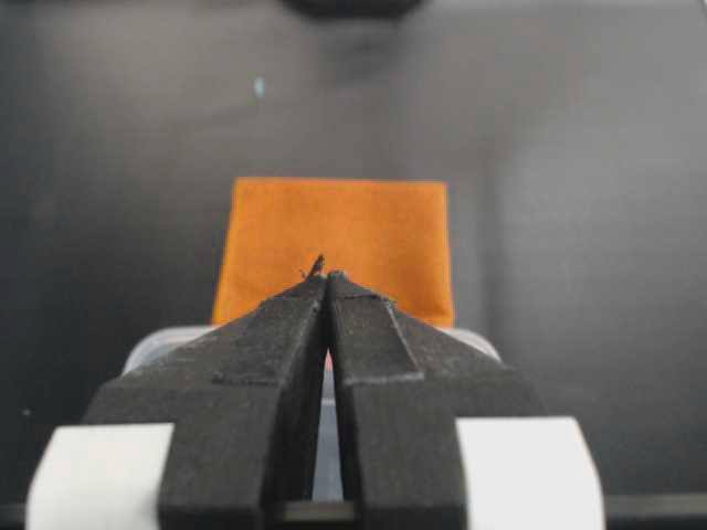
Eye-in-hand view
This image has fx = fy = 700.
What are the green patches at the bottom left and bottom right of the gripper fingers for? The patches are white, not green.
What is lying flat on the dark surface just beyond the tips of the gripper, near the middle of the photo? It is an orange cloth.
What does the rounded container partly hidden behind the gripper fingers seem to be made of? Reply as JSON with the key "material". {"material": "clear plastic"}
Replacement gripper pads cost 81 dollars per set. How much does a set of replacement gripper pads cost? 81 dollars
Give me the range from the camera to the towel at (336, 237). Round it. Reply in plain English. The towel at (336, 237) has a depth from the camera of 51 centimeters.
